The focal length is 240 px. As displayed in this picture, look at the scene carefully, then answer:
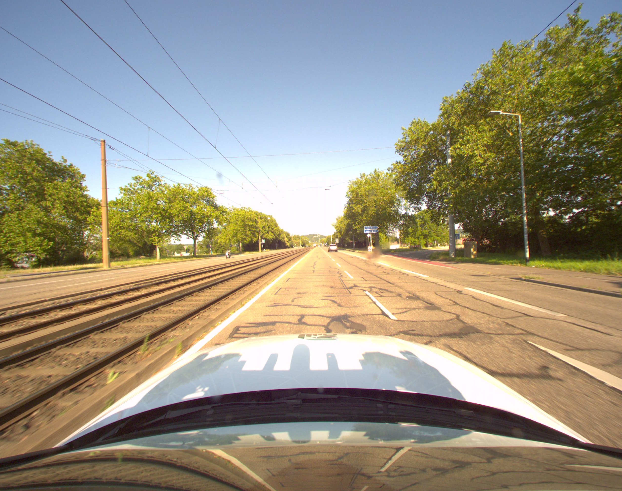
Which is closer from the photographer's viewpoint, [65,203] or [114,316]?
[114,316]

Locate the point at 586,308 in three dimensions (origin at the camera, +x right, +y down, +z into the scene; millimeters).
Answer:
(6230, 1403, 5313)

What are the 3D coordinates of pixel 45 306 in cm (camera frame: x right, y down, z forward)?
(-808, 182, 743)

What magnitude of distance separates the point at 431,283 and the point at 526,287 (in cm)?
281

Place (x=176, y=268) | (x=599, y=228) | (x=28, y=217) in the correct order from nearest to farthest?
(x=599, y=228) → (x=176, y=268) → (x=28, y=217)

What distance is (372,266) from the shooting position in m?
16.2

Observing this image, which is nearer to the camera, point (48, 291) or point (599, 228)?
point (48, 291)

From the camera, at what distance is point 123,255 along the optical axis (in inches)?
2997

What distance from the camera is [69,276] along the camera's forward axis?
17.5 m

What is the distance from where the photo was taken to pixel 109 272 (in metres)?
19.9

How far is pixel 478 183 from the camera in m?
21.7

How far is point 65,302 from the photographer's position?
7894mm

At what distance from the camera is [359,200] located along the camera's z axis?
47153 millimetres

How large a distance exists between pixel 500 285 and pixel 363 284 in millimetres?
4791

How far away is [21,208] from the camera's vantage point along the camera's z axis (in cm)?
3353

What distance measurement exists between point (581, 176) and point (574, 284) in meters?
10.2

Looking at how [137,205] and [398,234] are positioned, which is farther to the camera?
[398,234]

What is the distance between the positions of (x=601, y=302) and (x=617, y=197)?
8.23 metres

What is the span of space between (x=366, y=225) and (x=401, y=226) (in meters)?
8.48

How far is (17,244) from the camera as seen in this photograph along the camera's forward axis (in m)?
28.1

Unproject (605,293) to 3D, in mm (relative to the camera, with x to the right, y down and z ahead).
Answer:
(8291, 1329, 6588)

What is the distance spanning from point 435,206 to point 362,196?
47.3 ft

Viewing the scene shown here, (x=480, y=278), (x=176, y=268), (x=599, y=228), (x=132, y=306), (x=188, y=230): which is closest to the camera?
(x=132, y=306)
